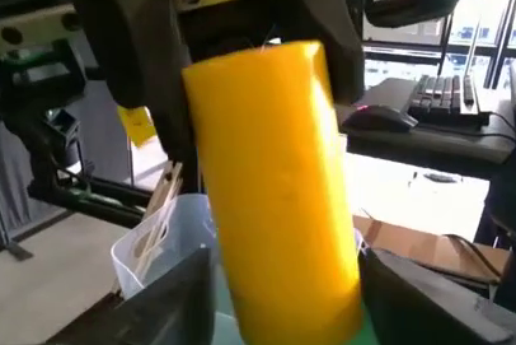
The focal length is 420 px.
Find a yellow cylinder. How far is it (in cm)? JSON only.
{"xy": [258, 89], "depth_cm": 7.5}
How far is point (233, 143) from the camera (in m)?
0.080
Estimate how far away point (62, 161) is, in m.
0.575
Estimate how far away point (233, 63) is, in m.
0.074
